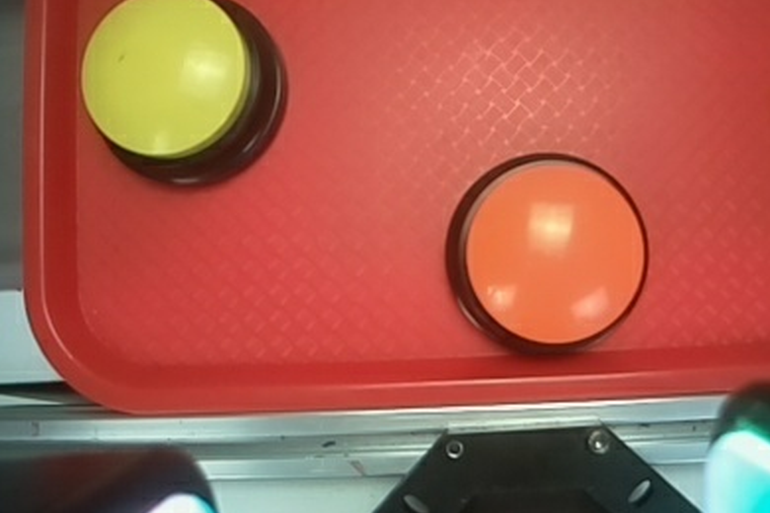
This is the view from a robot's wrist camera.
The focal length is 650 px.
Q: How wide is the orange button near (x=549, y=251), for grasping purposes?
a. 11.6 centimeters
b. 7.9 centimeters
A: b
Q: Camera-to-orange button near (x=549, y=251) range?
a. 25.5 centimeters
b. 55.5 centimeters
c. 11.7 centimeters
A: a
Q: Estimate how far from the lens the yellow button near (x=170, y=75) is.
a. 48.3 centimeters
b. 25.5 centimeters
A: b
